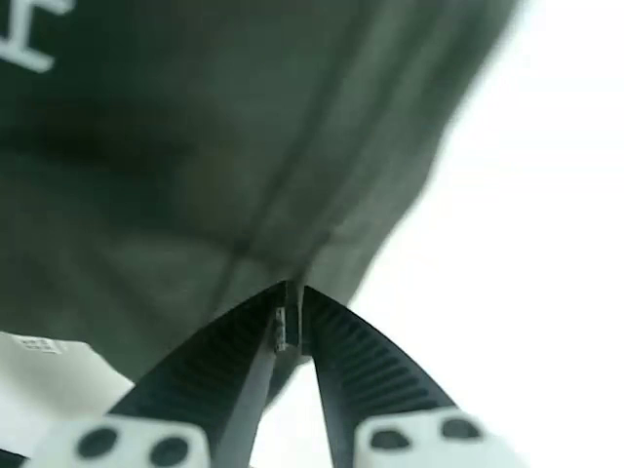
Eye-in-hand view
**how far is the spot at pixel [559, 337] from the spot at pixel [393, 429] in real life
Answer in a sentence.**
The spot at pixel [393, 429] and the spot at pixel [559, 337] are 10.9 cm apart.

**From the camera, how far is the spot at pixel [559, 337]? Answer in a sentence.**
The z-distance from the camera to the spot at pixel [559, 337] is 15.7 cm.

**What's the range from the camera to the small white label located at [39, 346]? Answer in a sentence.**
The small white label located at [39, 346] lies at roughly 19.9 cm from the camera.

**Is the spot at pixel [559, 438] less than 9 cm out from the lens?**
Nope.

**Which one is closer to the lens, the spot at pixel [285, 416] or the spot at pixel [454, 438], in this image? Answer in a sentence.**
Of the spot at pixel [285, 416] and the spot at pixel [454, 438], nearest the camera position is the spot at pixel [454, 438].

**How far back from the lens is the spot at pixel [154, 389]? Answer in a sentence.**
The distance from the camera to the spot at pixel [154, 389] is 8.8 cm.

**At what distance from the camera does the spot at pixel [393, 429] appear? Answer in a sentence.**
The estimated depth of the spot at pixel [393, 429] from the camera is 7.6 cm.

